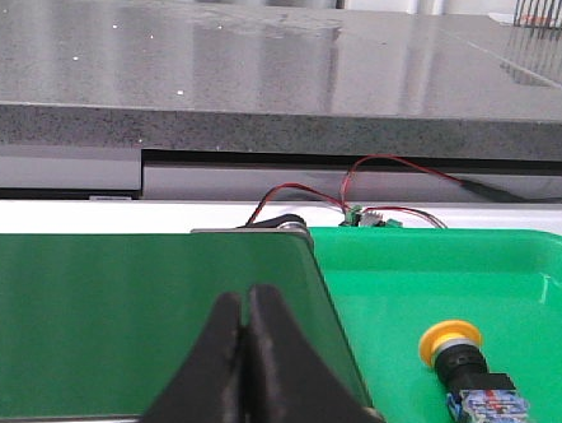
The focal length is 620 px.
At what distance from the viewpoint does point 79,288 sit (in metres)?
0.335

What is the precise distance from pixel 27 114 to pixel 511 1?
3.183 ft

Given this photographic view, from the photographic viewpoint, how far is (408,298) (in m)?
0.474

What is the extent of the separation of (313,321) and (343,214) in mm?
264

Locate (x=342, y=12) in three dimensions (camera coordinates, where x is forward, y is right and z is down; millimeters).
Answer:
(1082, 108, -347)

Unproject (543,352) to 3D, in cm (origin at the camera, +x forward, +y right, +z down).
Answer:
(43.4, 17.1, 9.1)

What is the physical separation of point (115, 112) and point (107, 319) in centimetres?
25.8

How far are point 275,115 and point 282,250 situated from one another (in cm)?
19.3

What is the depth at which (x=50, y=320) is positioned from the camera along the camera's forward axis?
31.0cm

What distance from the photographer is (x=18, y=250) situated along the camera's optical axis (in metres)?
0.361

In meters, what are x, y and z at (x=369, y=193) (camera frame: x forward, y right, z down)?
(0.614, 0.085, -0.018)

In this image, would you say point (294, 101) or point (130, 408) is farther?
point (294, 101)

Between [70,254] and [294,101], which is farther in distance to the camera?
[294,101]

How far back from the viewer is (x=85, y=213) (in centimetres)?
54.6

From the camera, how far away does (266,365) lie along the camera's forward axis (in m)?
0.087

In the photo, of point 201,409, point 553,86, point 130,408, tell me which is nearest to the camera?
point 201,409

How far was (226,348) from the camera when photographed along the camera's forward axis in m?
0.090

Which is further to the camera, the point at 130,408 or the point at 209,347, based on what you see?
the point at 130,408

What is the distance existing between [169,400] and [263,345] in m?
0.018

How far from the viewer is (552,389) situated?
403mm

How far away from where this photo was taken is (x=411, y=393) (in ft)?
1.276

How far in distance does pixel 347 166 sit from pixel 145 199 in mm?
194

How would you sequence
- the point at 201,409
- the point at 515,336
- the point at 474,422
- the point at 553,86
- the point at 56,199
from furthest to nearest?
1. the point at 553,86
2. the point at 56,199
3. the point at 515,336
4. the point at 474,422
5. the point at 201,409
